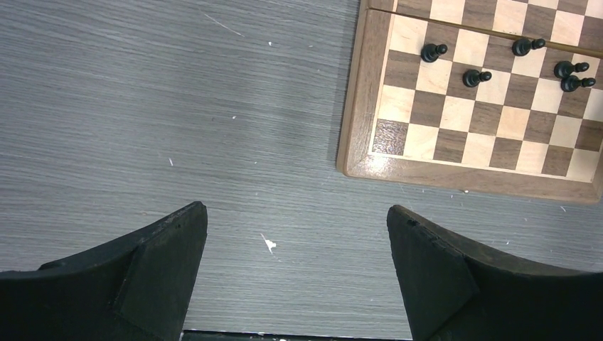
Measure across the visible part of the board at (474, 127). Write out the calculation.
True size: about 14.2 cm
Opposite edges: (467, 189), (487, 35)
Apparent size = sqrt((487 - 467)^2 + (189 - 35)^2) = 155 px
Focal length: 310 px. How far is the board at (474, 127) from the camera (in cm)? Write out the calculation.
Depth = focal length * true size / apparent size = 310 * 14.2 / 155 = 28.4 cm
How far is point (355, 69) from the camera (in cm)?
27.0
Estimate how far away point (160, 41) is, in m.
0.259
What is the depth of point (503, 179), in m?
0.303
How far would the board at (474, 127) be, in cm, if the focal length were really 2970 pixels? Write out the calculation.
Depth = focal length * true size / apparent size = 2970 * 14.2 / 155 = 272.1 cm
